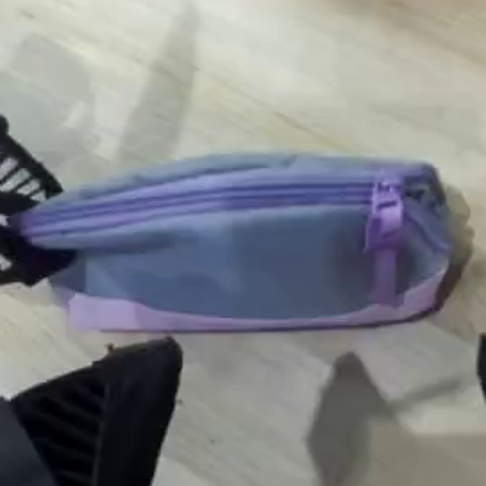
Guess the length of the bag. Answer in millimeters. A rough figure will do. Say it as you would aloud.
Answer: One hundred eighty-nine millimetres.
